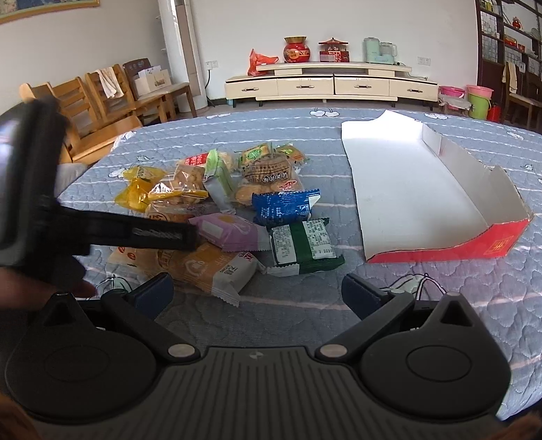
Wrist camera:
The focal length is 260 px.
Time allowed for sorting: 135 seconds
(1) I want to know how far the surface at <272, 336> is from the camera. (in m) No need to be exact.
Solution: approximately 0.16 metres
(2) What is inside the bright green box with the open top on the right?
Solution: The open box on the right is white inside and red outside, not bright green, and it looks empty.
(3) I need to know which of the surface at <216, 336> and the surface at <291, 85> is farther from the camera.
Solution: the surface at <291, 85>
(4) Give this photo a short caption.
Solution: Gripper facing a pile of packets
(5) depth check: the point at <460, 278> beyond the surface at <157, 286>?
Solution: yes
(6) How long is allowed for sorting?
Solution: 135 seconds
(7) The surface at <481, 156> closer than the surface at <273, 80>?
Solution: yes
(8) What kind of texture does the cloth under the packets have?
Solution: Quilted
